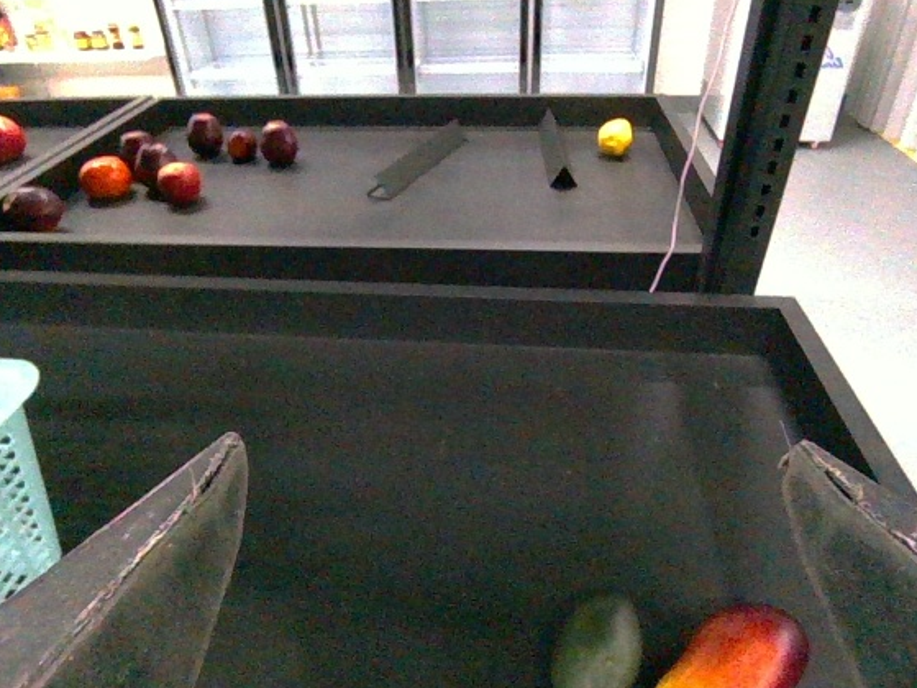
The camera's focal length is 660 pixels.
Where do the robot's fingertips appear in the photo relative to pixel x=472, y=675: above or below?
In the photo, the robot's fingertips are above pixel x=472, y=675.
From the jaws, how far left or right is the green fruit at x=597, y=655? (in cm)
Roughly 8.3 cm right.
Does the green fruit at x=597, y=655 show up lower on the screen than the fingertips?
Yes.
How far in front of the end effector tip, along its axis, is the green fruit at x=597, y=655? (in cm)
That'd be 18.5 cm.
